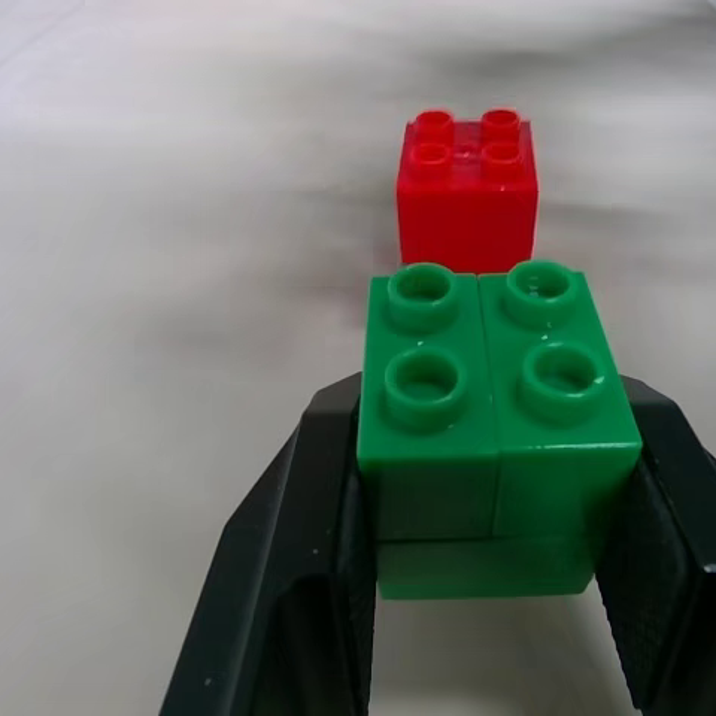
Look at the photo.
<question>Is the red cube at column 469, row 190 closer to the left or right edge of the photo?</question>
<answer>right</answer>
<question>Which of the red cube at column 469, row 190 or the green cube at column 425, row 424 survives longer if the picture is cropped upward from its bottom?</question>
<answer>the red cube</answer>
